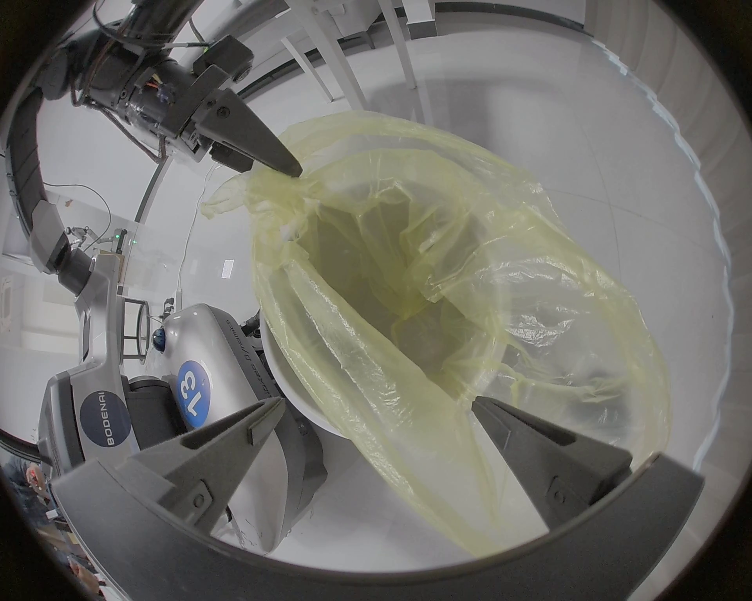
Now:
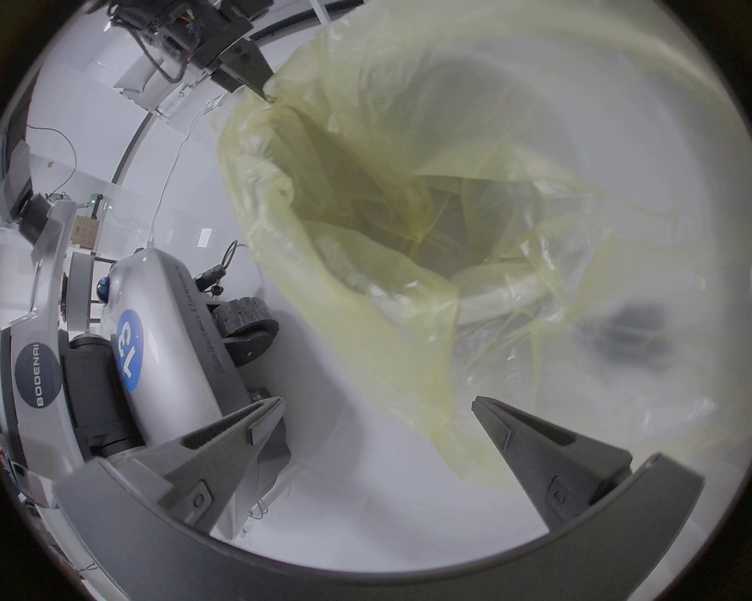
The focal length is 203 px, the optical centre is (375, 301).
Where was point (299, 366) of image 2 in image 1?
hidden
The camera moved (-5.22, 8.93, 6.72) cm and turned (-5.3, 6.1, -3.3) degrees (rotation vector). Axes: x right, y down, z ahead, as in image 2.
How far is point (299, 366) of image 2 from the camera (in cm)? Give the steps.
Match in image 1: hidden, so can't triangulate
Depth by eye ≈ 35.7 cm
